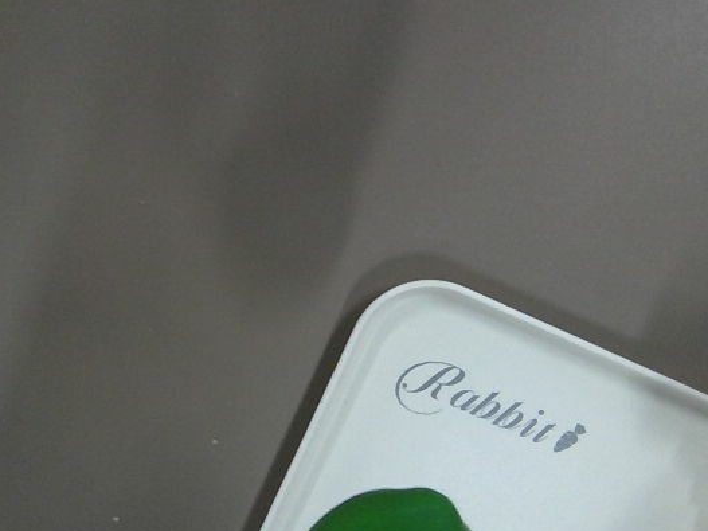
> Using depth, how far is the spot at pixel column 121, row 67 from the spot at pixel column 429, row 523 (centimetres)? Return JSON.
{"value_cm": 22.0}
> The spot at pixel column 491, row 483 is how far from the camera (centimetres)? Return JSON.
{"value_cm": 28.9}
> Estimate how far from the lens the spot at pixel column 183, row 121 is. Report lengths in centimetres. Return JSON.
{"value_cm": 26.8}
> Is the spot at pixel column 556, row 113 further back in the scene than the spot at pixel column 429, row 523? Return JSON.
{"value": true}
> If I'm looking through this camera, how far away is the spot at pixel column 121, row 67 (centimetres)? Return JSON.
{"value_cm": 26.5}
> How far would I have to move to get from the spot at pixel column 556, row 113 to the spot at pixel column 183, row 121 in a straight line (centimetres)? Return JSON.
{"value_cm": 15.9}
